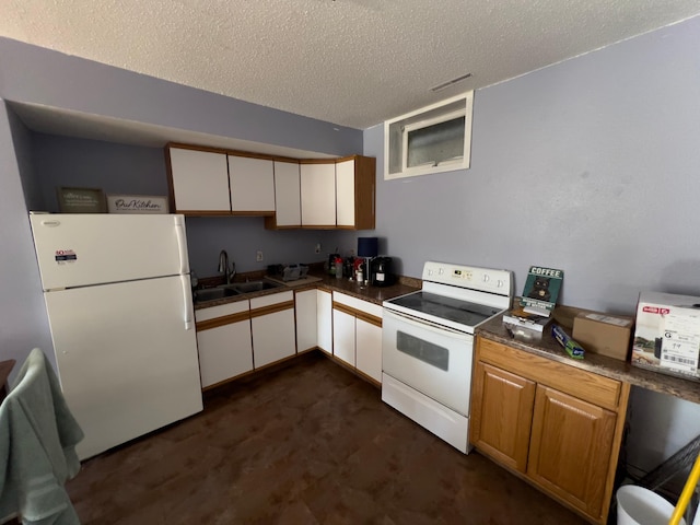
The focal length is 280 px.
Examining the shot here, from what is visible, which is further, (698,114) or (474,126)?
(474,126)

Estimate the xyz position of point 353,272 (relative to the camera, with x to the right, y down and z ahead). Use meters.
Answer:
(0.04, 0.11, 2.96)

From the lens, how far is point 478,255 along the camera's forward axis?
216 centimetres

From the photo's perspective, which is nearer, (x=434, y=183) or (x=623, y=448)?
(x=623, y=448)

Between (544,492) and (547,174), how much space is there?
186 centimetres

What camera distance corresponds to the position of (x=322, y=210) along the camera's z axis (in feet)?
9.71

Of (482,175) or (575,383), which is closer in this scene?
(575,383)

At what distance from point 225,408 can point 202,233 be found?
5.17 feet

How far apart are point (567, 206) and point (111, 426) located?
126 inches

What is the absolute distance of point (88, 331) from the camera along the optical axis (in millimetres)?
1669

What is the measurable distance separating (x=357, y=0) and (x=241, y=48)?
69cm

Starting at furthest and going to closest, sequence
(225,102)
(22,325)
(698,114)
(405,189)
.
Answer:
(405,189), (225,102), (22,325), (698,114)

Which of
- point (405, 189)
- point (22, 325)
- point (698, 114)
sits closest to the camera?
point (698, 114)

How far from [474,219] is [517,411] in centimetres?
132

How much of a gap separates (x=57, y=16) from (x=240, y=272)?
2.08 m

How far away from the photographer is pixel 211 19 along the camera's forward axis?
4.09 ft

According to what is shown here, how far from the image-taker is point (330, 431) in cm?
200

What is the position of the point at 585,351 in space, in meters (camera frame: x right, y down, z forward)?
(1.18, 0.44, 1.38)

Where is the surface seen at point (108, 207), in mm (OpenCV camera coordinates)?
(-1726, -395, 1979)

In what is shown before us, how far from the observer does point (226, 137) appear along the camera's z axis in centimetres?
207

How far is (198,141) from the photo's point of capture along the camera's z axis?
218 cm

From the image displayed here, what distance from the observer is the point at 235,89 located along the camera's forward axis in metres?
1.94

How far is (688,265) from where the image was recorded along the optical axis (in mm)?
1359
